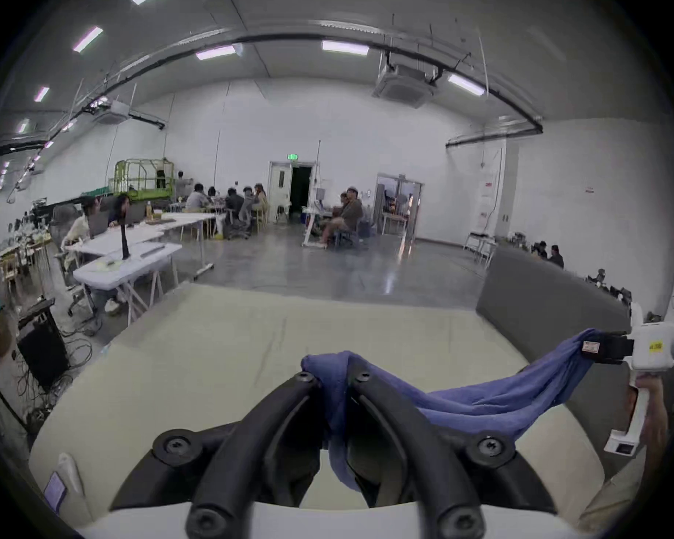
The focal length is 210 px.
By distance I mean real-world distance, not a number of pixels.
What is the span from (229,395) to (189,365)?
0.202m

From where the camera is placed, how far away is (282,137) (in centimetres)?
559.2

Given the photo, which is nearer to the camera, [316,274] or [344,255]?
[316,274]

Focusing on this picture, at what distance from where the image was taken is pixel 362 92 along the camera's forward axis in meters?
5.219

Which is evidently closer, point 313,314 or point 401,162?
point 313,314

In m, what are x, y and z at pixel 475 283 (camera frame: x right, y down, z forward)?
(2.672, 0.260, 3.453)

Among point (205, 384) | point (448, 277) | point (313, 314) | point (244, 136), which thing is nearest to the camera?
point (205, 384)

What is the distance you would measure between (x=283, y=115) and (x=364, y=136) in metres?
2.656

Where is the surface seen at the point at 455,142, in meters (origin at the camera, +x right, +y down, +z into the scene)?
(3.979, -4.256, 5.438)

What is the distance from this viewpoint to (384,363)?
73.4 cm

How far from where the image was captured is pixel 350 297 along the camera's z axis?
2342mm

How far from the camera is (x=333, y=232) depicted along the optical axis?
14.170ft

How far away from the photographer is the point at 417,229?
695.2cm

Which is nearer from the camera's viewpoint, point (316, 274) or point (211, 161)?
point (316, 274)

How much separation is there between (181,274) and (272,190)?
15.880 ft

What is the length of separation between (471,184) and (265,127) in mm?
7519

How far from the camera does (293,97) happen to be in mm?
5127

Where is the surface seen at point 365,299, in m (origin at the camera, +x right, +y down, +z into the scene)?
(0.325, 0.340, 2.337)

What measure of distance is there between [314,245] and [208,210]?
2.518m

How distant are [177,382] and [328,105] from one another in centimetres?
741.2

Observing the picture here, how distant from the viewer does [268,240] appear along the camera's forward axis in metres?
4.444

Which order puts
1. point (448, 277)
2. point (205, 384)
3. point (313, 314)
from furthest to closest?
point (448, 277) → point (313, 314) → point (205, 384)

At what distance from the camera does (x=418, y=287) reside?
2882 mm
